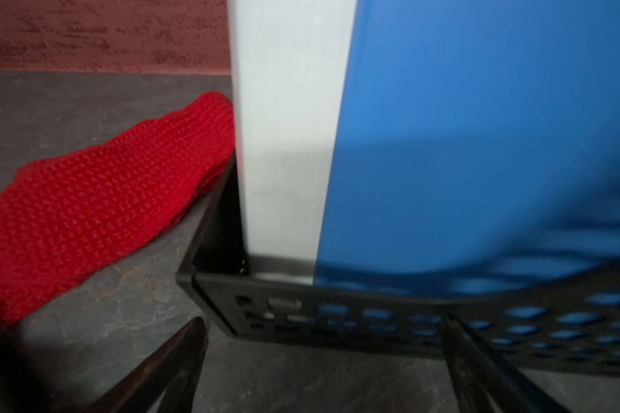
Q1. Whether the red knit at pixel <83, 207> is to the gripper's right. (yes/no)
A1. No.

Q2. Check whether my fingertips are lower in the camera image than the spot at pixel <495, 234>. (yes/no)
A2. Yes.

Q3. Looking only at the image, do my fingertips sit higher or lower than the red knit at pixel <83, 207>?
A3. Lower.

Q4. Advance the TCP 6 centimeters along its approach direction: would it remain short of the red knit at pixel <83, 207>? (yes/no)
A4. Yes.

